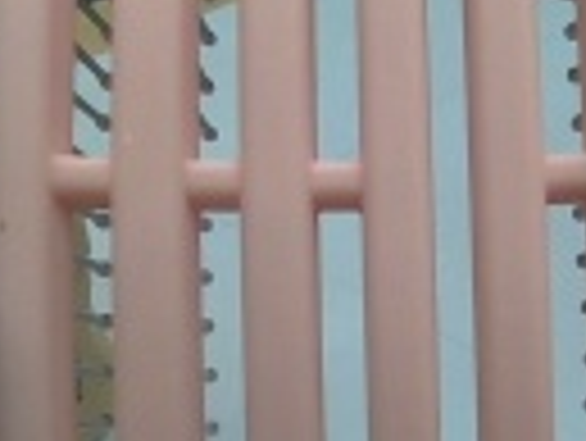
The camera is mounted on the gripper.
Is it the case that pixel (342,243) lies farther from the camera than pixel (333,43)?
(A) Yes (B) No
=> B
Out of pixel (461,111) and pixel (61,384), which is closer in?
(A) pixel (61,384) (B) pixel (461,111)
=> A
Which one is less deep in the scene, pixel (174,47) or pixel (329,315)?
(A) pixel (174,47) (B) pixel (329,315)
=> A
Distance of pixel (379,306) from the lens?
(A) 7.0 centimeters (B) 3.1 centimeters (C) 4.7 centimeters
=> A
